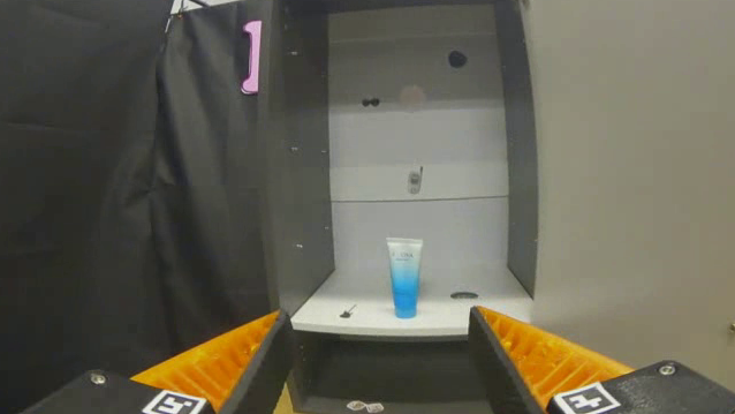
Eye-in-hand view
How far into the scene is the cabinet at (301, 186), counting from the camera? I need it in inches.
It's 22.3 inches away.
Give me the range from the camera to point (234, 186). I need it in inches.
Close to 42.2 inches.
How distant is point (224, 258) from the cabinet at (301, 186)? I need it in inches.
They're about 24.5 inches apart.
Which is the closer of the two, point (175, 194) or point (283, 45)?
Point (283, 45) is closest.
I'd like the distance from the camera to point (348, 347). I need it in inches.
Maybe 29.0 inches.
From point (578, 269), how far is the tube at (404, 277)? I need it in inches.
It's about 9.3 inches.
